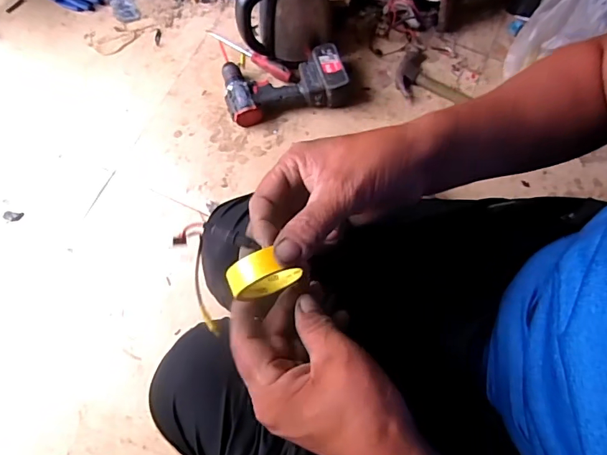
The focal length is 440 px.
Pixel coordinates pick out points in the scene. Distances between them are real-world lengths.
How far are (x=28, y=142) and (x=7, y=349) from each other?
0.412m

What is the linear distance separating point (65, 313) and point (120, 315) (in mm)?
99

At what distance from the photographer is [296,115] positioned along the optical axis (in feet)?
3.103

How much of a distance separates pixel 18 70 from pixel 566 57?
1.083 metres

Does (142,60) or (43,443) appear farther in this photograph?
(142,60)

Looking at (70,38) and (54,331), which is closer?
(54,331)

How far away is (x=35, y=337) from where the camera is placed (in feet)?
2.718

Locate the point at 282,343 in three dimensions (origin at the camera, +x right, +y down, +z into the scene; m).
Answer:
(-0.014, 0.085, 0.328)

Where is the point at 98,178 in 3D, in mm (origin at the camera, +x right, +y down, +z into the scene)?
(-409, -98, 917)

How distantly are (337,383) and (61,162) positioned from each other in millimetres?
862

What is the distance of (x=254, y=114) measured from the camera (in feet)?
2.969

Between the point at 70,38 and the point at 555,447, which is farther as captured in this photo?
the point at 70,38

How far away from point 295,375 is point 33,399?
701mm

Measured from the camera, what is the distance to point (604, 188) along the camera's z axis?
0.888 meters

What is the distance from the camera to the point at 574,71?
36.0cm

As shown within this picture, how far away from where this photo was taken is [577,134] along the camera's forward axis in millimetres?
374

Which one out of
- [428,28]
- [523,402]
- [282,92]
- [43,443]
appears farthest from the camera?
[428,28]

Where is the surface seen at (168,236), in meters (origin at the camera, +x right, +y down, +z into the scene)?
(-0.258, 0.018, 0.872)

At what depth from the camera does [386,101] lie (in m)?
0.944

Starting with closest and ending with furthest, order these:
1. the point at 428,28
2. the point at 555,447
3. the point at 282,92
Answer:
the point at 555,447 → the point at 282,92 → the point at 428,28

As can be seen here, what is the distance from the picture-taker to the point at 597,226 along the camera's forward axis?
1.107 feet

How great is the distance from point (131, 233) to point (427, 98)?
669 mm

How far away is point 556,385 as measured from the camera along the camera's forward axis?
0.319 metres
